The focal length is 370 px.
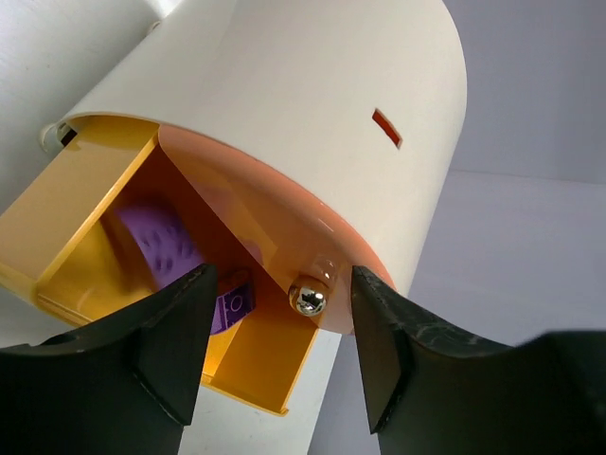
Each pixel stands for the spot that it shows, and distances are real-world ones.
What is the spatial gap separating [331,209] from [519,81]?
1.656ft

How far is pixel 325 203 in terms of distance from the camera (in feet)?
0.490

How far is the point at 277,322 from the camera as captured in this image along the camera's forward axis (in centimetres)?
32.5

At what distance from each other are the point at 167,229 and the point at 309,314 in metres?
0.111

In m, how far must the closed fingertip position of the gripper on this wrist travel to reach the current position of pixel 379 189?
0.059

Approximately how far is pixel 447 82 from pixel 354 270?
0.145 meters

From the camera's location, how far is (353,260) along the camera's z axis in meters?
0.165

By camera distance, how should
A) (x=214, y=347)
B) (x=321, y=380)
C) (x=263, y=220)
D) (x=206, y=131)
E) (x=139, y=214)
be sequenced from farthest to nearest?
(x=321, y=380) > (x=214, y=347) > (x=139, y=214) > (x=263, y=220) > (x=206, y=131)

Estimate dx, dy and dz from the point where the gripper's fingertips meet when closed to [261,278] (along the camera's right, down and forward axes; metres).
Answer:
(-0.025, 0.024, 0.177)

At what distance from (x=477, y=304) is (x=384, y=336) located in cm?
72.7

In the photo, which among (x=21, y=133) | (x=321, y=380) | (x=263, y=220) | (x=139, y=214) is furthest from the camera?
(x=321, y=380)

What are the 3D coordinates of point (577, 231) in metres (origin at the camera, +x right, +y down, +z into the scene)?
(0.518, 0.001, 0.677)

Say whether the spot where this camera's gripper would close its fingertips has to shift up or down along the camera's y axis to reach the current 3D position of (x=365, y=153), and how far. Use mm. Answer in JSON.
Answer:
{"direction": "up", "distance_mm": 51}

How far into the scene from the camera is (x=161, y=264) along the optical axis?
24.3 centimetres

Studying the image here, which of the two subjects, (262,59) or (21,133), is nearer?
(262,59)

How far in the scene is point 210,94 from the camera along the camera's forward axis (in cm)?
15.4

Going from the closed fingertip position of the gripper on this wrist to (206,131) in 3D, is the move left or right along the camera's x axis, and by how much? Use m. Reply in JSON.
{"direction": "left", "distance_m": 0.030}

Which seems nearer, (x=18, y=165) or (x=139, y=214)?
(x=139, y=214)

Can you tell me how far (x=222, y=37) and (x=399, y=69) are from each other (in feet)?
0.278

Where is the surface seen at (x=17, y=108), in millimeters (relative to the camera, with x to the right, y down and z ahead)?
(-192, -85, 254)

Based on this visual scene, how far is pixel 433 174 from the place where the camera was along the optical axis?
0.209m

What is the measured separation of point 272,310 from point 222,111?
0.216 m

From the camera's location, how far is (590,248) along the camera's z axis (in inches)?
26.00

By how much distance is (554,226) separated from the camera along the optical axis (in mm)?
698

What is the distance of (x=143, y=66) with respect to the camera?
0.174m

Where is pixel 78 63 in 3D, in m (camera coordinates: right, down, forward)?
(-0.166, -0.127, 0.279)

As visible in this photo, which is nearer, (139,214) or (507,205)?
(139,214)
